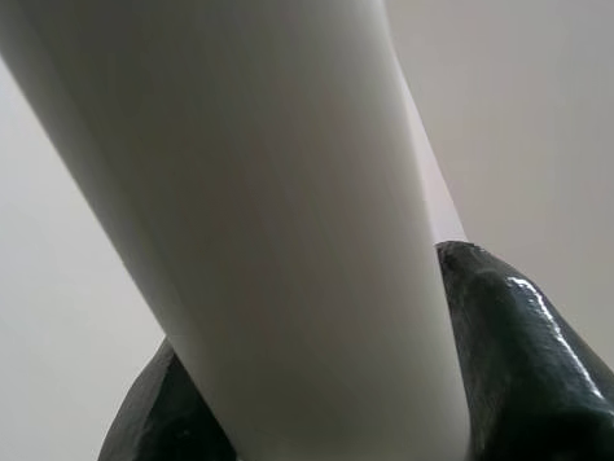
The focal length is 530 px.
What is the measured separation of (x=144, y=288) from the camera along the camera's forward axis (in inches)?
2.30

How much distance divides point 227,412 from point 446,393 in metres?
0.025

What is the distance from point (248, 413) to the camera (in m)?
0.059

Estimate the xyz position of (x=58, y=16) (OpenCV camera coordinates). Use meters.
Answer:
(-0.023, -0.020, 0.049)

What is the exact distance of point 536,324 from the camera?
6.3 cm

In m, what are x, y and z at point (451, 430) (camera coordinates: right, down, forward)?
(0.017, 0.023, 0.061)

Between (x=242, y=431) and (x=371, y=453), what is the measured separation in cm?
1.5

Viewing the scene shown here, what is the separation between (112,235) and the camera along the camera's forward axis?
0.061 metres

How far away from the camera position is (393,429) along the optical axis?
2.27 inches

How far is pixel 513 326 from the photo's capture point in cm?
6.3

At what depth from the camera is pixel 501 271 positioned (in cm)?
7.2

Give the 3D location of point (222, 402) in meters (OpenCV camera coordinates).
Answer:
(-0.010, 0.020, 0.059)

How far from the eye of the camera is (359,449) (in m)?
0.059

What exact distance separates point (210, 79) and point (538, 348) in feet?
0.152

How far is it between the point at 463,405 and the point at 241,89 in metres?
0.045

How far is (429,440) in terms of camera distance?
2.34 inches
